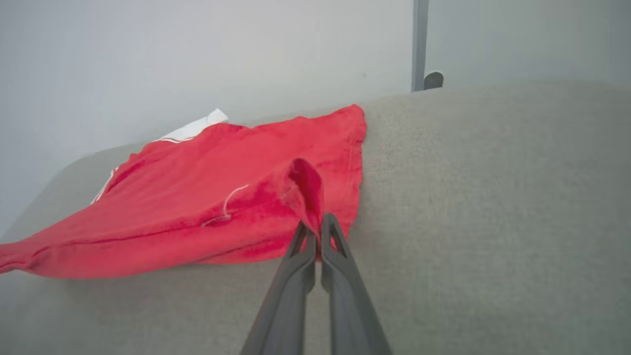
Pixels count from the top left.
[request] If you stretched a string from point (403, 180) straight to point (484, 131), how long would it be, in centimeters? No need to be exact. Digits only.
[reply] 12
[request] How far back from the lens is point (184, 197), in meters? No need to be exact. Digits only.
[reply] 0.29
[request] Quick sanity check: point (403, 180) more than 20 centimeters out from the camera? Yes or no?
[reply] Yes
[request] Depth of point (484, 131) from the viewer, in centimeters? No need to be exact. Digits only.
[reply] 28
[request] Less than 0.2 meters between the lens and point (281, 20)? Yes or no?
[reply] No
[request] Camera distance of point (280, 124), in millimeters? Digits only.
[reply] 363
